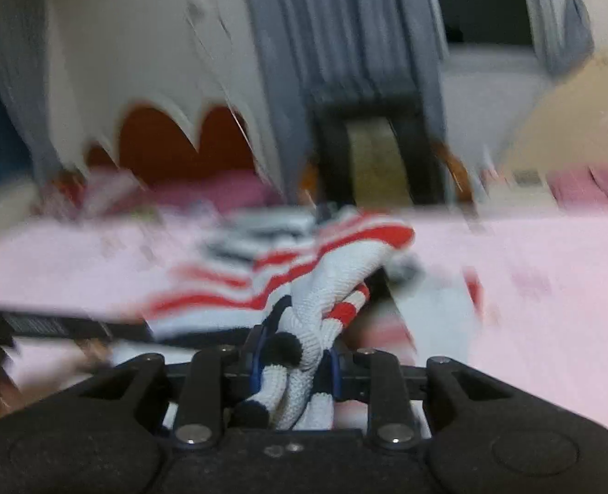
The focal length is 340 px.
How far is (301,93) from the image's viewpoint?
55.85 inches

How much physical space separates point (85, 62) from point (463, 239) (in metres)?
2.494

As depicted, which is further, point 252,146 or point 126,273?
point 252,146

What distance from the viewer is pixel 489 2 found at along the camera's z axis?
1088mm

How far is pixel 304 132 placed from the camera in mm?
1500

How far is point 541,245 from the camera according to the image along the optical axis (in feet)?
0.913

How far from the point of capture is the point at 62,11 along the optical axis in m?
1.557

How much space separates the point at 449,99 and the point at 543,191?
571 millimetres

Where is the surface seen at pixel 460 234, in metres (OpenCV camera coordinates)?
(0.159, -0.014, 0.325)

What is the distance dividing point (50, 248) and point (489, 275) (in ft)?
2.352

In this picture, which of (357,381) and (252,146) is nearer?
(357,381)

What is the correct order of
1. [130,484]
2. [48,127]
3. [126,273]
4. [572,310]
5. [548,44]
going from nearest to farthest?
[130,484]
[572,310]
[126,273]
[548,44]
[48,127]

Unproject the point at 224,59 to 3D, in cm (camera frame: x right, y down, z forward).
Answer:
(-40.0, -95.5, 152.9)

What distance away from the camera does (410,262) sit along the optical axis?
0.293 meters

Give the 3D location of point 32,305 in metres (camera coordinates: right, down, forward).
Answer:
(-0.378, 0.080, 0.365)

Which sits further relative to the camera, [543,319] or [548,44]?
[548,44]

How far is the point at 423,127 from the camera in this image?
1217 mm

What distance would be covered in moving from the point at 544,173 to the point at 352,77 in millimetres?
963

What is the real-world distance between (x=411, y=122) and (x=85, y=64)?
2.104 meters

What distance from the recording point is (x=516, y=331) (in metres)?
0.202

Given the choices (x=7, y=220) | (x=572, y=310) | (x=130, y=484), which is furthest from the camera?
(x=7, y=220)

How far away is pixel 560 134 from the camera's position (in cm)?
114.8

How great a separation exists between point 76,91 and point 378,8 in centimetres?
205.6
